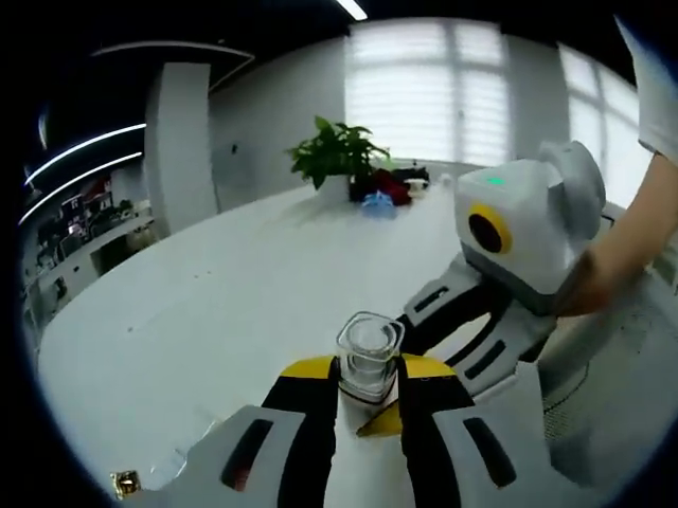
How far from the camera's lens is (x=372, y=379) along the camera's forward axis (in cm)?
9.5

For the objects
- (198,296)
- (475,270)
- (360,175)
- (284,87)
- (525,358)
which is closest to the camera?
(525,358)

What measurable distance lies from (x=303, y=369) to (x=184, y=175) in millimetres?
2788

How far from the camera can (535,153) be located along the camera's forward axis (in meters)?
1.501

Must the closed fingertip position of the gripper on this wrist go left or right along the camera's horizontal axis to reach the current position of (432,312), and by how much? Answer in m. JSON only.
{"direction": "right", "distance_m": 0.049}

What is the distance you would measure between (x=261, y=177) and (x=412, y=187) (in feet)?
7.563

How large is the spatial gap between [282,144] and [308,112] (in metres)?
0.505

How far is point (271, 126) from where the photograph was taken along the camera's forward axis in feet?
7.309

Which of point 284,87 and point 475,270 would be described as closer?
point 475,270

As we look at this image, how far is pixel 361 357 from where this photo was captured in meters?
0.093

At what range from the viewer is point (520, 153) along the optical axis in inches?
61.84

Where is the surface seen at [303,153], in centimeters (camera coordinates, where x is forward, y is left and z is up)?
(81.4, 23.1, 43.3)

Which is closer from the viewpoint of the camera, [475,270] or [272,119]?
[475,270]

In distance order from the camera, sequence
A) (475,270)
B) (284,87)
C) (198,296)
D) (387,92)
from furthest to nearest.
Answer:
(284,87)
(387,92)
(198,296)
(475,270)

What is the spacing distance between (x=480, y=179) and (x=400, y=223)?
0.574m

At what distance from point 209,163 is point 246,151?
1.870 ft

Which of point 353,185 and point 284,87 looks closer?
point 353,185

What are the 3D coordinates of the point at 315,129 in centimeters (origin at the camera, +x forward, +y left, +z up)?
(212.6, 49.8, 144.3)

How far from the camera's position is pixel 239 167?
2.598 meters

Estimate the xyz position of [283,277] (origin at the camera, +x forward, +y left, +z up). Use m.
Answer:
(0.394, 0.141, -0.030)

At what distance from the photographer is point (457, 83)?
1481 millimetres

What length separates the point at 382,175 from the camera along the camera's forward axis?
879 mm

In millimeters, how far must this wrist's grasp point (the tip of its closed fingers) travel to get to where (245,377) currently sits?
165

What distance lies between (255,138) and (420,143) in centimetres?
202.1

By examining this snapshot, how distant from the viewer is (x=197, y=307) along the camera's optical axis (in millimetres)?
304

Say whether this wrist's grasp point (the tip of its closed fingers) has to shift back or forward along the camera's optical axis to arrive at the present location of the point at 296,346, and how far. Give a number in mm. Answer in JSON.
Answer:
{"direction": "forward", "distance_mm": 125}

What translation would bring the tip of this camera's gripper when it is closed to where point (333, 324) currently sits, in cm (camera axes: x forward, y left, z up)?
(16.1, 3.3, -3.2)
